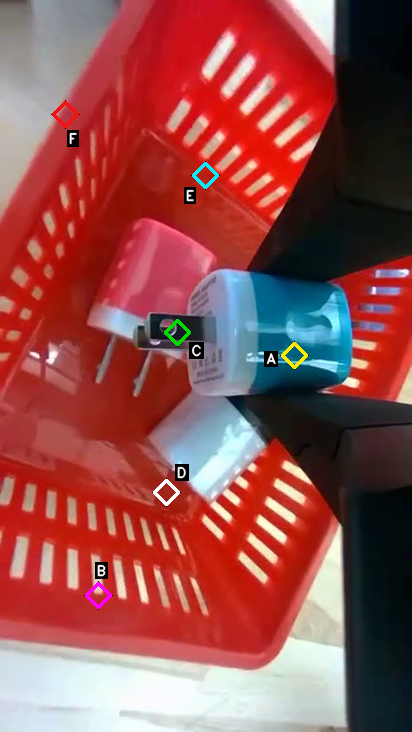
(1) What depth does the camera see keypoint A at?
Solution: 0.091 m.
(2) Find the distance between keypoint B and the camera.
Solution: 0.097 m.
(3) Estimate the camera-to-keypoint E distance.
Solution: 0.139 m.
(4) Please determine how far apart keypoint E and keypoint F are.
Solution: 0.074 m.
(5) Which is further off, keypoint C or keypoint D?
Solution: Keypoint D.
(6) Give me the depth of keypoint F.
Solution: 0.073 m.
